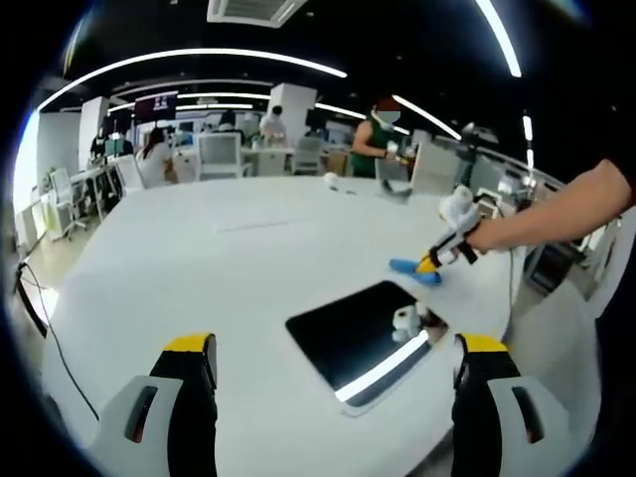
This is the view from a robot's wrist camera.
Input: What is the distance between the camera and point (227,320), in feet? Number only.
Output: 0.9
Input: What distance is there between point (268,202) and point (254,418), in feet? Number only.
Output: 2.2
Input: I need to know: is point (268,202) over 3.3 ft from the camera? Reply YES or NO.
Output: NO.
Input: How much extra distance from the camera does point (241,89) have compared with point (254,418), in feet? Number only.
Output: 14.1
